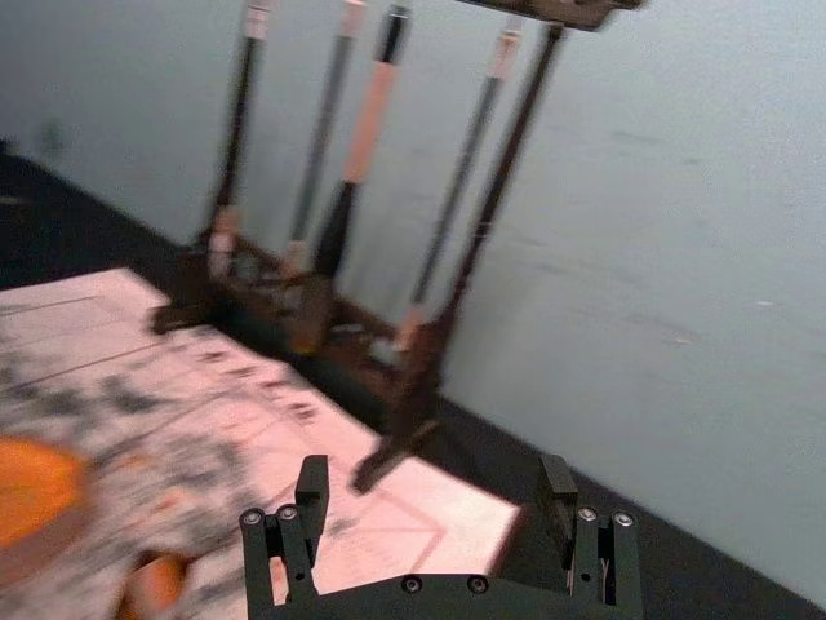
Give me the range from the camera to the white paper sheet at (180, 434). approx. 36.1 centimeters
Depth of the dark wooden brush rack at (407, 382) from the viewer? approx. 36.7 centimeters
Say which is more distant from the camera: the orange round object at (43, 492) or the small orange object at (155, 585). the orange round object
